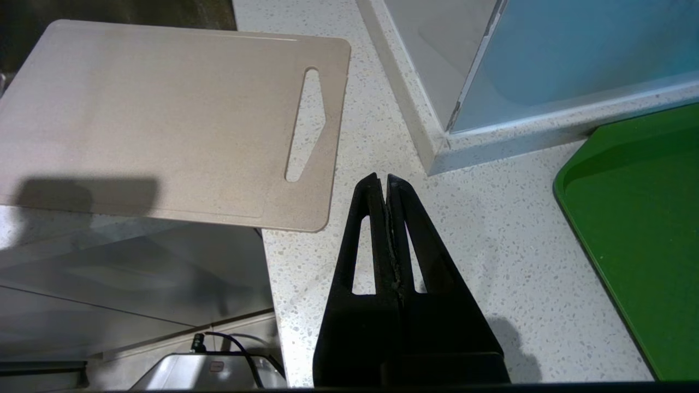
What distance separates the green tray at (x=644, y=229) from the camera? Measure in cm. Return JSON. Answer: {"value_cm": 43.9}
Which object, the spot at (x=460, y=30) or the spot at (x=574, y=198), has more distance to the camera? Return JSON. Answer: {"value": "spot at (x=574, y=198)"}
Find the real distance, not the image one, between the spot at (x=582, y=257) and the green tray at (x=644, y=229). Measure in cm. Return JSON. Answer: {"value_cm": 9.9}
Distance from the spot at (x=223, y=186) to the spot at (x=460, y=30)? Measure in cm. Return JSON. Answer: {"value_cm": 30.4}
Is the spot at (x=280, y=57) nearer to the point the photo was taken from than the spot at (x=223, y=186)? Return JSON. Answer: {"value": false}
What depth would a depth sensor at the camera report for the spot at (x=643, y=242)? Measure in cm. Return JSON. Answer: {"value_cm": 43.1}
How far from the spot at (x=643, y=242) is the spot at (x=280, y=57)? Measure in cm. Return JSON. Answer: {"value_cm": 54.1}
